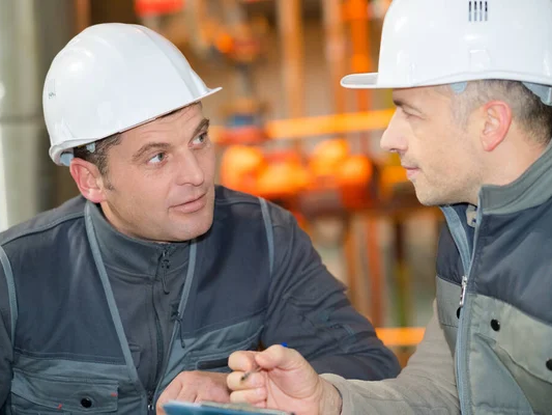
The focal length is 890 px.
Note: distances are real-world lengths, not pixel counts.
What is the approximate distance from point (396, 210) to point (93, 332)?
8.93 ft

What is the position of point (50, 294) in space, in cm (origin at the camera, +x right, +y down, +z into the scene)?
(-61, 23, 240)

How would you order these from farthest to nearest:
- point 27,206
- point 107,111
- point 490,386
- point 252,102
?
1. point 252,102
2. point 27,206
3. point 107,111
4. point 490,386

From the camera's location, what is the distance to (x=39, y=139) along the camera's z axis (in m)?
3.18

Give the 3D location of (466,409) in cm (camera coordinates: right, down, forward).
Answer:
(41, 44, 192)

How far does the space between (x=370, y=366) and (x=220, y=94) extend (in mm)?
6064

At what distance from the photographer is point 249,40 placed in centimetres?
533

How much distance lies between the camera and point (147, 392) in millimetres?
2374

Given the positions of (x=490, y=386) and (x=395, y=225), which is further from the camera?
(x=395, y=225)

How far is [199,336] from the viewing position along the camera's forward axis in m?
2.43

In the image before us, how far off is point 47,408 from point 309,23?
632 centimetres

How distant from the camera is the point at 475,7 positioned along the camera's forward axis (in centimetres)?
189

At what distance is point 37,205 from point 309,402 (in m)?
1.61

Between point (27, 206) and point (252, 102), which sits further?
point (252, 102)

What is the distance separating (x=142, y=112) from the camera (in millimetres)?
2302

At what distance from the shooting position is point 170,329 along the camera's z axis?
2.41 m

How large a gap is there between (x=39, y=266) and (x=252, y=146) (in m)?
2.99

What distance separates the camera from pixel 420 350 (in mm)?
2317

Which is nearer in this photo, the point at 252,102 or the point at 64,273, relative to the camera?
the point at 64,273

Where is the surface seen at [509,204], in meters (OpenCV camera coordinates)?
(0.49, -0.01, 1.85)

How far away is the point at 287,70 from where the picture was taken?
5.66 meters

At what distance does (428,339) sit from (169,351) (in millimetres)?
692

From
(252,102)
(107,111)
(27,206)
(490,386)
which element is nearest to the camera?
(490,386)
